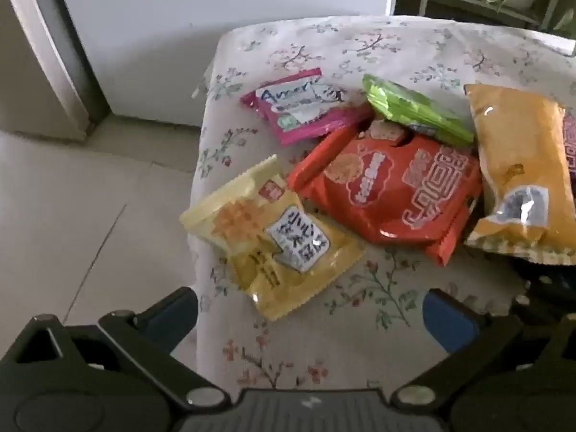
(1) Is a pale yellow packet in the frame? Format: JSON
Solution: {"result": true}
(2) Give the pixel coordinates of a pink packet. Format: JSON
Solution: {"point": [305, 109]}
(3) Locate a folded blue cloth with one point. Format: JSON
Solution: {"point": null}
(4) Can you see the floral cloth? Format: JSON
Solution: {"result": true}
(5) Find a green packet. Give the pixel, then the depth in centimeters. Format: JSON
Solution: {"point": [416, 109], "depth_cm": 19.9}
